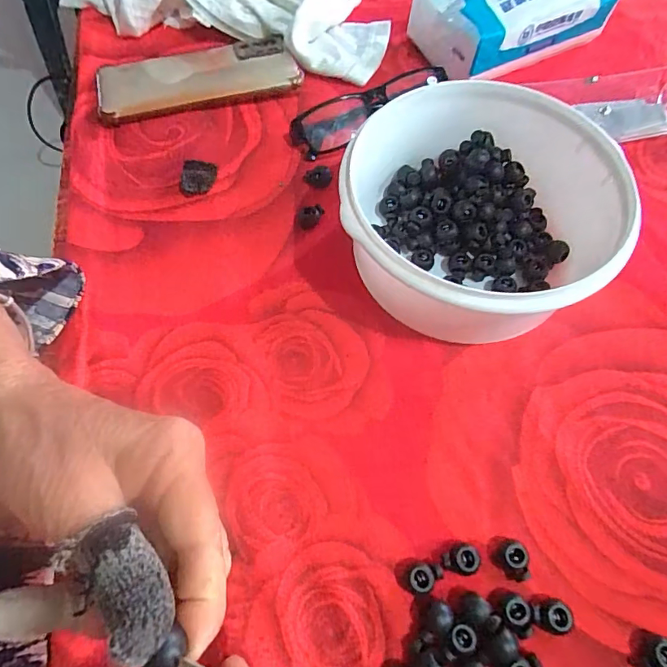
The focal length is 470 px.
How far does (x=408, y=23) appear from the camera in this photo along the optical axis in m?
0.423

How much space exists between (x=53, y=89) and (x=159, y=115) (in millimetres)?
802

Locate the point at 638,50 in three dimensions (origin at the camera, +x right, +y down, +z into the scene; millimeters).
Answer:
(286, -265, 440)

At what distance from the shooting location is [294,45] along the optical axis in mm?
395

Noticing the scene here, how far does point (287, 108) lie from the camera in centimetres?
39.1

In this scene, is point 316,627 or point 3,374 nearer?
point 3,374

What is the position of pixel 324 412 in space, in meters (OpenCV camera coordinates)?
(-0.005, 0.048, 0.283)

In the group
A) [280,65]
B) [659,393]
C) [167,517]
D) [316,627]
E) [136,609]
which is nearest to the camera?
[136,609]

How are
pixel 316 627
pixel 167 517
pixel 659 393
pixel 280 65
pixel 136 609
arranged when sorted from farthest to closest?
1. pixel 280 65
2. pixel 659 393
3. pixel 316 627
4. pixel 167 517
5. pixel 136 609

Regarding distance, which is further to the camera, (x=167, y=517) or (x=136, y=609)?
(x=167, y=517)

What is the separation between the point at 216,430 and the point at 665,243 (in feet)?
1.086

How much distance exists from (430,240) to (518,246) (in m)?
0.060

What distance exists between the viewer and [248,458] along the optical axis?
265 mm

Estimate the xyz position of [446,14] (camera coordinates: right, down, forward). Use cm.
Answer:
(9.0, -25.5, 37.4)

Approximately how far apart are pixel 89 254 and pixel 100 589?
0.237 meters

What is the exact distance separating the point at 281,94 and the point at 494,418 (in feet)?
1.007

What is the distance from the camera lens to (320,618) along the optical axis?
0.236 meters

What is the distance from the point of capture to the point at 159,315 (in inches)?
12.05

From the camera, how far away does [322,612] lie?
23.7cm

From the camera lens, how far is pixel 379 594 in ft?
0.790

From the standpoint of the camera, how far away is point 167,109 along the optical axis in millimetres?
377

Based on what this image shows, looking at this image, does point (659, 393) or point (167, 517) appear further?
point (659, 393)

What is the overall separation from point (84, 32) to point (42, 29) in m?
0.605
